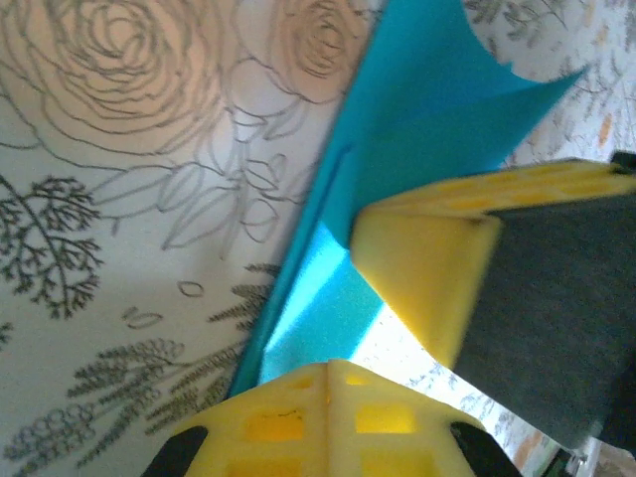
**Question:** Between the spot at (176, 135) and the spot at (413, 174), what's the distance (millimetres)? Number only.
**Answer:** 72

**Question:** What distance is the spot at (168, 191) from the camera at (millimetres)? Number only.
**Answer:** 71

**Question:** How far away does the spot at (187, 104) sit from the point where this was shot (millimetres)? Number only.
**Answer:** 70

